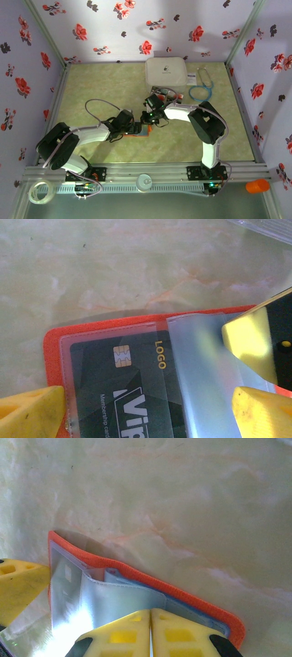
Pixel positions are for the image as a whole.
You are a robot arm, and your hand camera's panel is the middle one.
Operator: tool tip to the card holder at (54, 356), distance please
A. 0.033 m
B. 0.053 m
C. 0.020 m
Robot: B
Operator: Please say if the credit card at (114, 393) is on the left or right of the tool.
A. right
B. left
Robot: B
